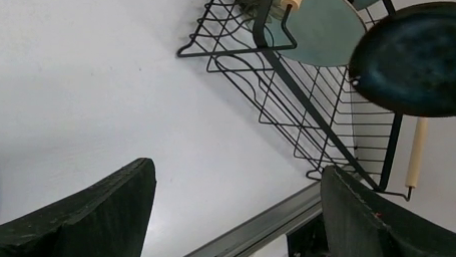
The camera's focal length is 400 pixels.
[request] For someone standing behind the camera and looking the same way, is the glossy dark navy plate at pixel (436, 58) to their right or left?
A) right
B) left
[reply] A)
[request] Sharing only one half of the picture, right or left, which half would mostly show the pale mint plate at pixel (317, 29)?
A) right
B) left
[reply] A)
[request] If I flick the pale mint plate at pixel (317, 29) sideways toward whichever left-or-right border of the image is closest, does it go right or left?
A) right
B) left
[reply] A)
